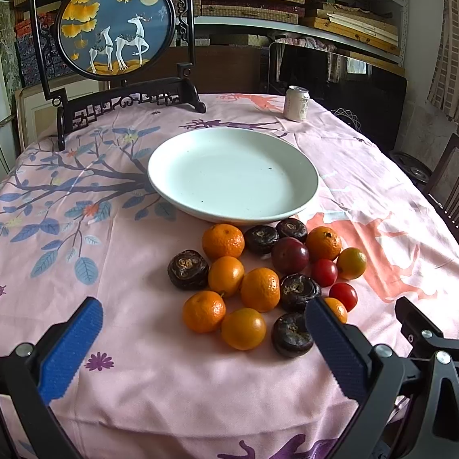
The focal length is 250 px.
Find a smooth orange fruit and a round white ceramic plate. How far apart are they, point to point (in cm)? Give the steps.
Smooth orange fruit: pixel (203, 310), depth ≈ 20.0 cm
Round white ceramic plate: pixel (233, 175), depth ≈ 37.8 cm
Gap in the image plane ≈ 15.7 cm
Depth gap = 37.8 - 20.0 = 17.8 cm
Total distance = √(gap in the image plane² + depth gap²) = √(15.7² + 17.8²) = 23.7 cm
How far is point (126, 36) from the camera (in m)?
0.45
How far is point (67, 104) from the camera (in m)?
0.49
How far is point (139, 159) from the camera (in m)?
0.43
